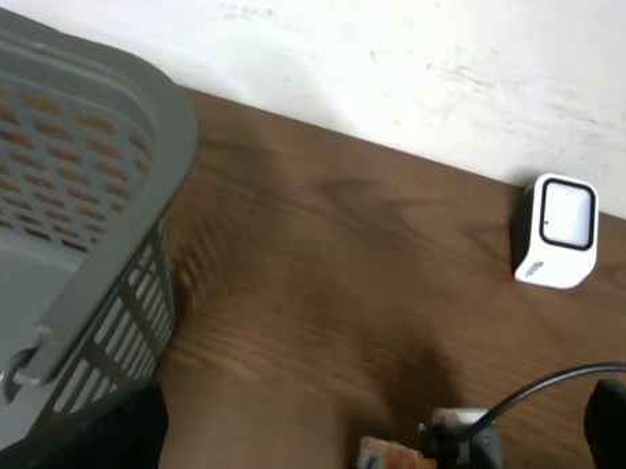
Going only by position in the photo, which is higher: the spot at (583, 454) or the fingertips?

the fingertips

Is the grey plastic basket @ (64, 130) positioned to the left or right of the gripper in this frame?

left

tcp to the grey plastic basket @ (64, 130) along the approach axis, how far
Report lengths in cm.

24.6

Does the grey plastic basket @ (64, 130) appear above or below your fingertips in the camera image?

above

